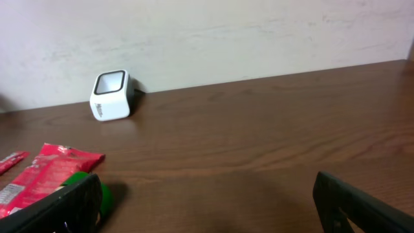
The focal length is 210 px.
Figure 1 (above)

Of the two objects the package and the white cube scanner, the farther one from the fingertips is the white cube scanner.
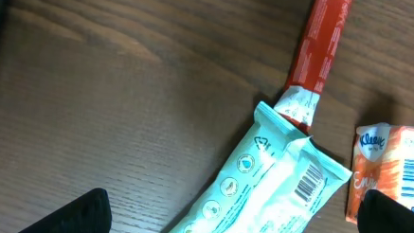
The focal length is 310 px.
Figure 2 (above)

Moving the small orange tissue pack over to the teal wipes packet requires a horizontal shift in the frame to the left.
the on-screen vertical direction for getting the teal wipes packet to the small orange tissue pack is up
